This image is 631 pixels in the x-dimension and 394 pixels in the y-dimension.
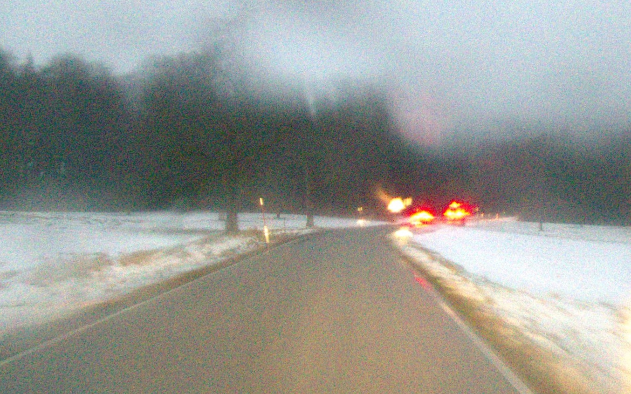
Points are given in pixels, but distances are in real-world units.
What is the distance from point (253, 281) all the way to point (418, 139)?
41210 millimetres

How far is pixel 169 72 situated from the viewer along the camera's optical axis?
45664mm

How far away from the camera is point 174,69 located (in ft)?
149

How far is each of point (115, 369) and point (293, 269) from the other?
1250 centimetres

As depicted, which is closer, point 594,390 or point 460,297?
point 594,390

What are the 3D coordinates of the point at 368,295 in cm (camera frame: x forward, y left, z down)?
(1353, -96, 170)

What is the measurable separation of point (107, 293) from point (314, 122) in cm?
2959

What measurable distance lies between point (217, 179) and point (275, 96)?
5840 mm

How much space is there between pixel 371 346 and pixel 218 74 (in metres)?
37.0

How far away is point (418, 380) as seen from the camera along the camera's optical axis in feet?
22.6

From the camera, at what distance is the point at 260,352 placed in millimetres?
8344

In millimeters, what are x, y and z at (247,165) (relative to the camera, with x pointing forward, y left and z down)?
(45432, 4035, -1794)

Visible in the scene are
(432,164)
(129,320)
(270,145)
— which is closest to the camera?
(129,320)

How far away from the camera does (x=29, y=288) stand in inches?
594

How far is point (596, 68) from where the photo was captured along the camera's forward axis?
610 centimetres

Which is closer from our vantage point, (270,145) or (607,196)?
(607,196)

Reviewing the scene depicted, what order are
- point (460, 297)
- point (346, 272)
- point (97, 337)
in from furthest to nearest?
point (346, 272) → point (460, 297) → point (97, 337)

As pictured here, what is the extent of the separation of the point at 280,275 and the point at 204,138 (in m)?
32.4

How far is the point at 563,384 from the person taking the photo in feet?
22.5

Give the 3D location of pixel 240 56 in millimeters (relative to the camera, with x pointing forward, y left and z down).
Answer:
(43177, 4232, -7605)

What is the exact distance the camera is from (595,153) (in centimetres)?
609

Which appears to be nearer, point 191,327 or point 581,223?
point 581,223

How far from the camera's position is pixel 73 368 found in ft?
25.1
